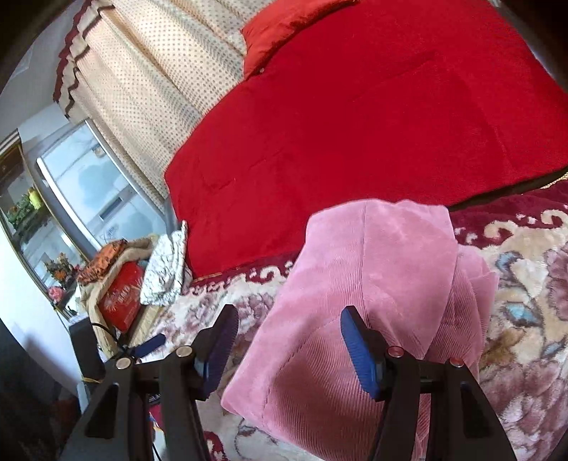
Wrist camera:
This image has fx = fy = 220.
Prompt: How far from the camera would you say the garment at column 373, row 284 is?
Response: 15.6 centimeters

Prompt: Please compute the straight-line distance between the spot at pixel column 224, row 192 and the garment at column 373, row 284.
Response: 56.4 centimeters

Prompt: Find the real distance, not the image one, between the spot at pixel column 349, row 135 and the spot at pixel column 337, row 257.
Response: 28.6 centimeters

Prompt: The spot at pixel column 281, row 147 is less than 100 centimeters from camera, true? (Y/N)
Response: Y

Prompt: Need depth of the spot at pixel column 337, row 257 from the camera.
Response: 20.7 centimeters

